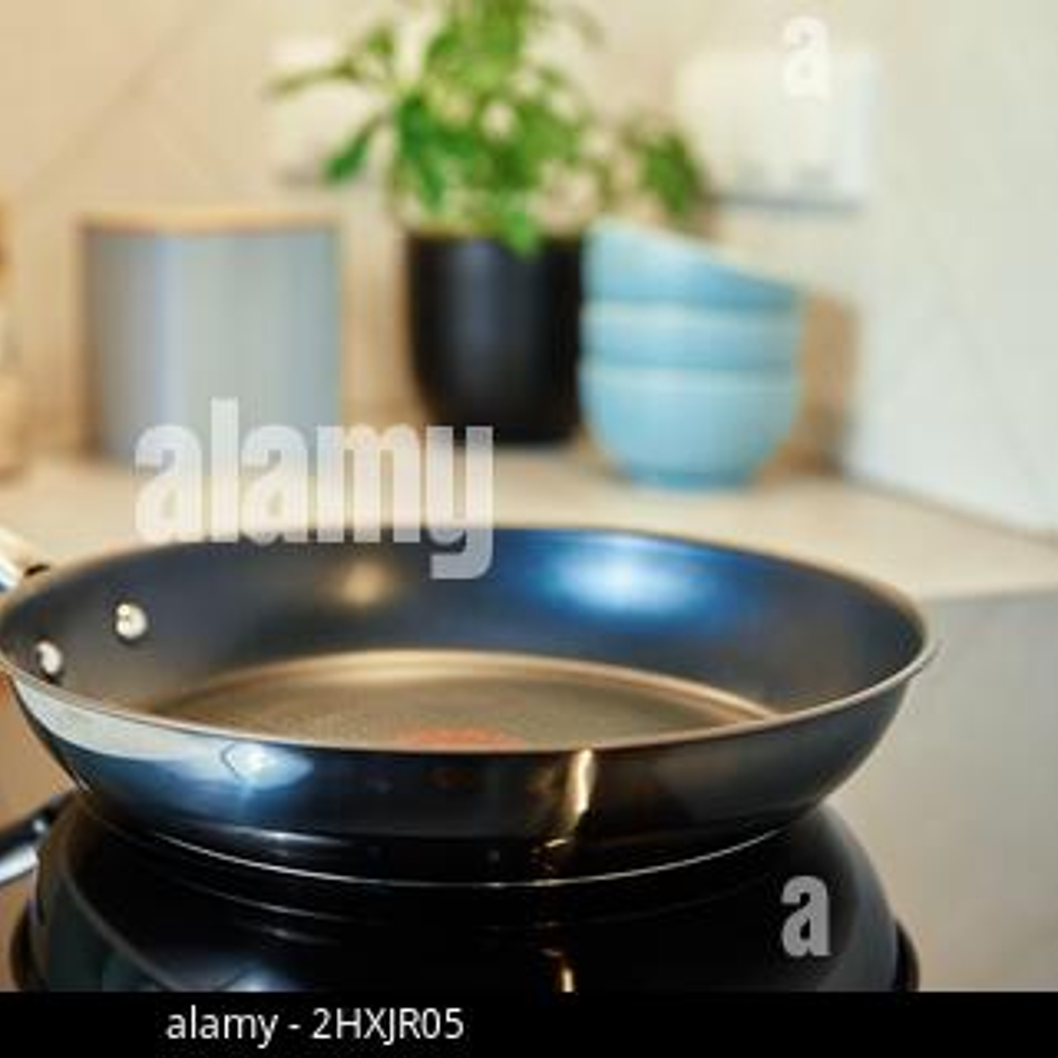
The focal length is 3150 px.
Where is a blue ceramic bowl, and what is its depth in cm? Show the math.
Position in the image: (689, 421)
Edges: (586, 414), (791, 424)
Apparent size = sqrt((791 - 586)^2 + (424 - 414)^2) = 205 px
Actual size ≈ 14.5 cm
Distance from the camera = focal length * actual size / apparent size = 3150 * 14.5 / 205 = 222.8 cm
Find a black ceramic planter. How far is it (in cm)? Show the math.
Position in the image: (497, 335)
Edges: (457, 239), (540, 441)
Apparent size = sqrt((540 - 457)^2 + (441 - 239)^2) = 218 px
Actual size ≈ 16.3 cm
Distance from the camera = focal length * actual size / apparent size = 3150 * 16.3 / 218 = 235.5 cm
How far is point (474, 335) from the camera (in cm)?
234.5
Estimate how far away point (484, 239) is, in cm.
232.2
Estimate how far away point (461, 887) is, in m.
1.46
